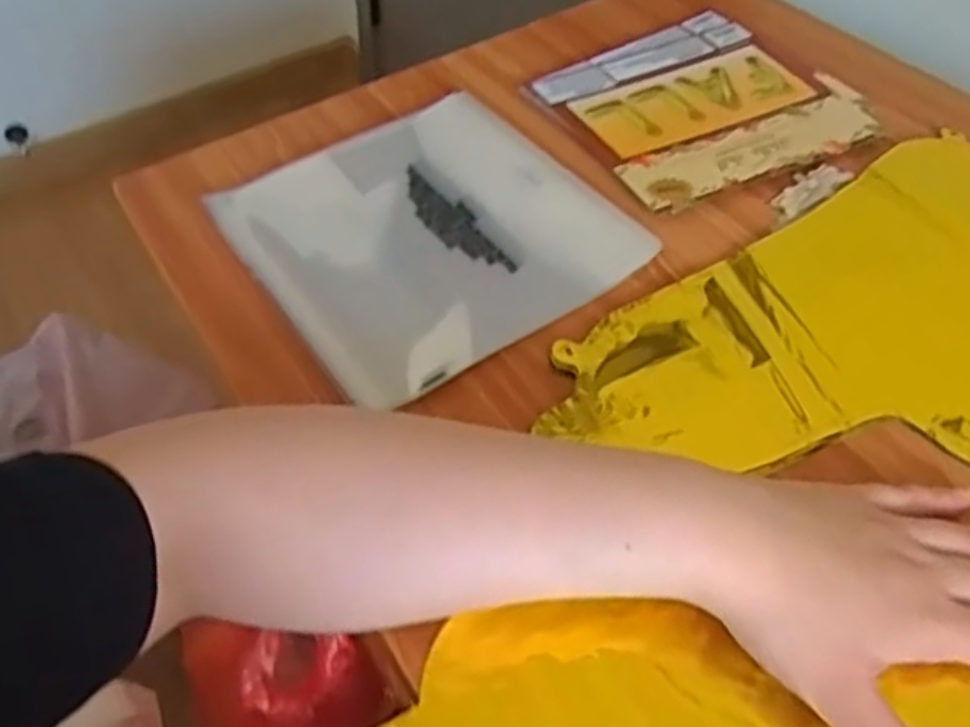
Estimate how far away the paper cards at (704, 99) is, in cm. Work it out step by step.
Edges: (532, 85), (876, 132)
True size ≈ 24.7 cm
Size in pixels = √((876 - 532)² + (132 - 85)²) = 347 px
Focal length ≈ 880 px
Distance from the camera = focal length · true size / size in pixels = 880 · 24.7 / 347 = 62.6 cm
